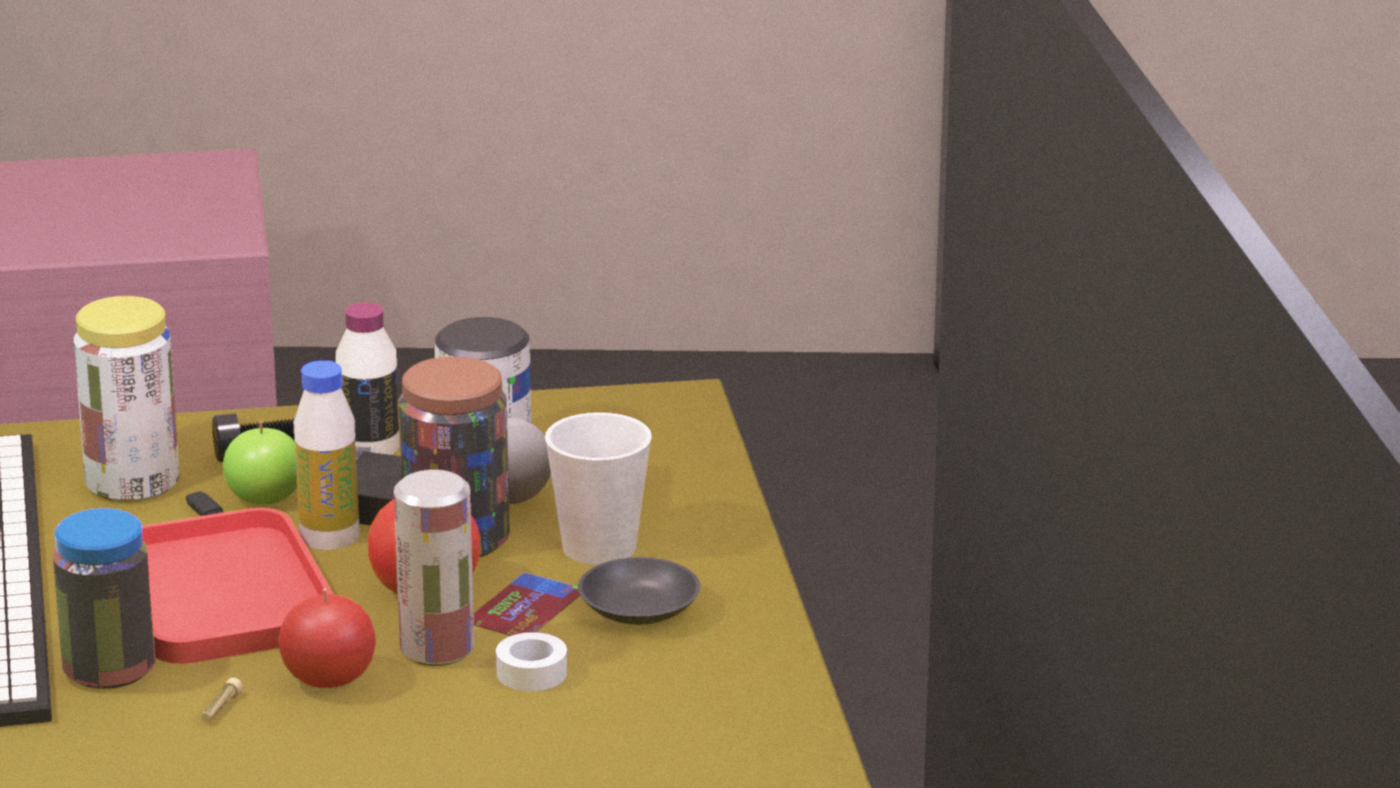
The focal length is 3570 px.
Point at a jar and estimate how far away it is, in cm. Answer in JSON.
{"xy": [126, 399], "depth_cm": 272.9}
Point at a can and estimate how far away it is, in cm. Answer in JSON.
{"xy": [434, 567], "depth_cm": 250.8}
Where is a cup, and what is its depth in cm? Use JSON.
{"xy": [598, 483], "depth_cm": 264.5}
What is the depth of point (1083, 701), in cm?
258.8
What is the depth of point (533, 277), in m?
5.176
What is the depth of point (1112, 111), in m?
2.404
